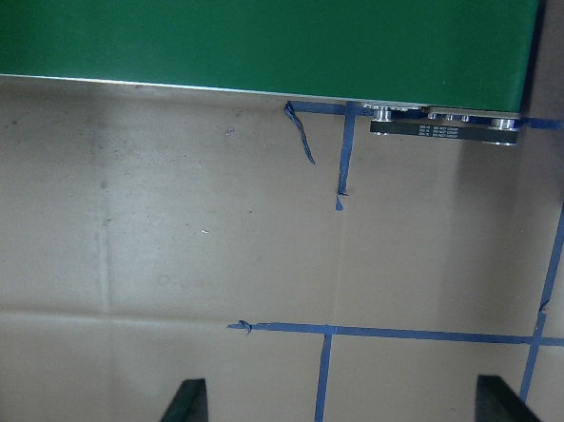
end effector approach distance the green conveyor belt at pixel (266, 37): 21.4 centimetres.
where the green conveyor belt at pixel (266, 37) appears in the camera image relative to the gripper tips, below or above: Above.
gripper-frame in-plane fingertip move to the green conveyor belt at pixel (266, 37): Left by 4.4 centimetres / up by 18.7 centimetres.
